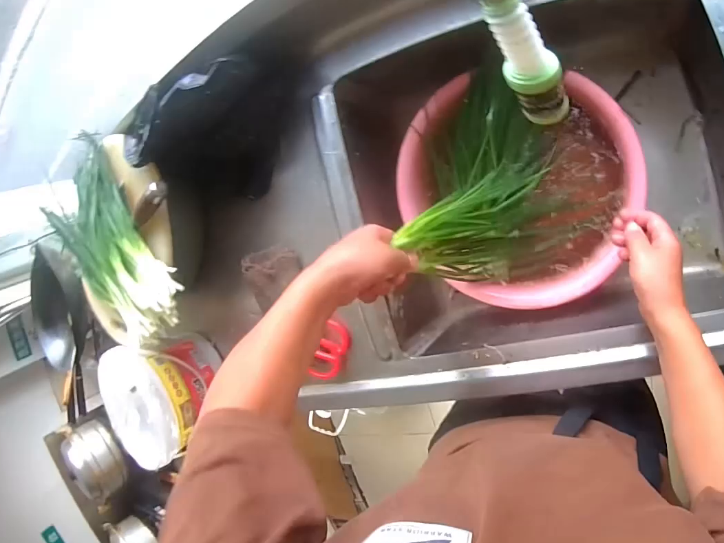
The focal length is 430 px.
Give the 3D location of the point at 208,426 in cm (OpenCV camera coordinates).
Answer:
(-13.3, 12.2, 32.3)

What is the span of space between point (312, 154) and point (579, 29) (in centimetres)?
47.2

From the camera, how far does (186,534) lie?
0.716 ft

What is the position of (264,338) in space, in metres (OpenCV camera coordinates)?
(-0.091, 0.059, 0.382)

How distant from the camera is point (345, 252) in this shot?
42.3 cm

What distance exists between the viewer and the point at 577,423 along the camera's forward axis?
452 millimetres

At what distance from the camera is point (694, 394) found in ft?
0.941

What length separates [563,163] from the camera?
533 millimetres

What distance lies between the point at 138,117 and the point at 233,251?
0.283 meters

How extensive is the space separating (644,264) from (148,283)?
623 mm

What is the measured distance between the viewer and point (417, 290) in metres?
0.675

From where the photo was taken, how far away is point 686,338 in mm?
312

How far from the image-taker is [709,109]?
0.428 meters

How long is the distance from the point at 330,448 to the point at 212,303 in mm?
1153

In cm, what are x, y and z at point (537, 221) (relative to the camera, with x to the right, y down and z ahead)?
(24.2, -7.5, 55.9)

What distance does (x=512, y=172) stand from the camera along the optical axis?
0.557 metres
